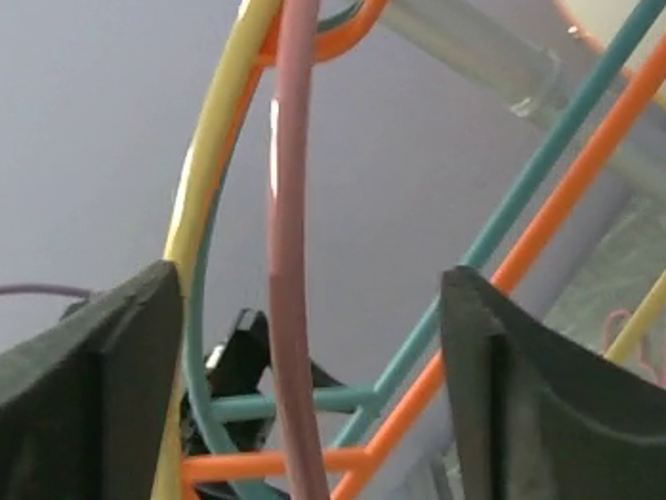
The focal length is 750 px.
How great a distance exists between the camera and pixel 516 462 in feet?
0.293

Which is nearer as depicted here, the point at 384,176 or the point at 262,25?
the point at 262,25

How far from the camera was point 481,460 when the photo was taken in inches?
4.35

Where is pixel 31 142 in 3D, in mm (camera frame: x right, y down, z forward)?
(-326, -117, 805)

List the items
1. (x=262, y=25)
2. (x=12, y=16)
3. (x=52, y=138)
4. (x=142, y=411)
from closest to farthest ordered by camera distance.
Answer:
(x=142, y=411) → (x=262, y=25) → (x=12, y=16) → (x=52, y=138)

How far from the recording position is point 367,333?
0.921m

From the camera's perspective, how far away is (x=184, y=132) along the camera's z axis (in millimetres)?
810

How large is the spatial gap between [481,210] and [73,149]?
0.462 m

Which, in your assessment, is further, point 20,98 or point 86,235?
point 86,235

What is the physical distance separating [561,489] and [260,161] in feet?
2.536

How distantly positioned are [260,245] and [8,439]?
2.612ft

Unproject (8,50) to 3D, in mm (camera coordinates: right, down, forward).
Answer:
(-338, -208, 766)

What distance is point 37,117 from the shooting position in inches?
31.30

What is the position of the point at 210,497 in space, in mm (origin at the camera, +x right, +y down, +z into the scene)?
(-84, 169, 535)

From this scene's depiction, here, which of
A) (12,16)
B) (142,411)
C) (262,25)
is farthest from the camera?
(12,16)

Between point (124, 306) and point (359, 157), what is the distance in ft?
2.390

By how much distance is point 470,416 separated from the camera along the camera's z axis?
0.388 ft

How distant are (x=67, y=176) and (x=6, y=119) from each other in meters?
0.087

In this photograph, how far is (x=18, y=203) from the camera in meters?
0.832

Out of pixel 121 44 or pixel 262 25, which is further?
pixel 121 44

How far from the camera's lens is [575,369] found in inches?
3.54

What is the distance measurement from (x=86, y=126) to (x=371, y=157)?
311mm

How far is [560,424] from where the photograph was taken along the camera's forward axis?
0.242 ft
